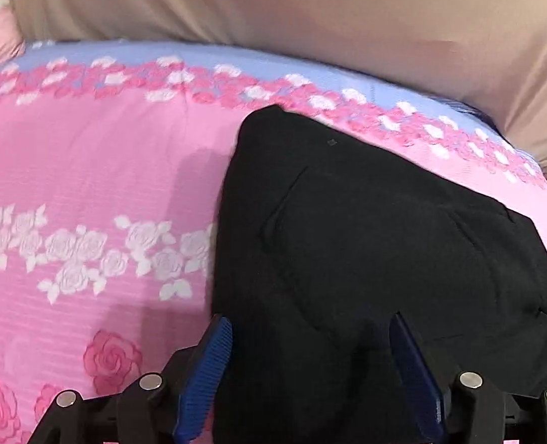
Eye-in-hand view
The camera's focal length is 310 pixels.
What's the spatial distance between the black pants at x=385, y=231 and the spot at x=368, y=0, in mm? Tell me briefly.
Roughly 374 mm.

